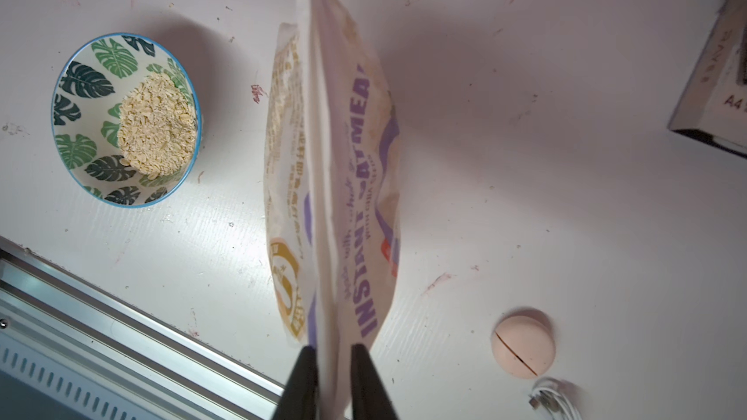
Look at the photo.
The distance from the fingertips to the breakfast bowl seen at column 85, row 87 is 11 in.
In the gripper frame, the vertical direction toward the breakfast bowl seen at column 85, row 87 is up.
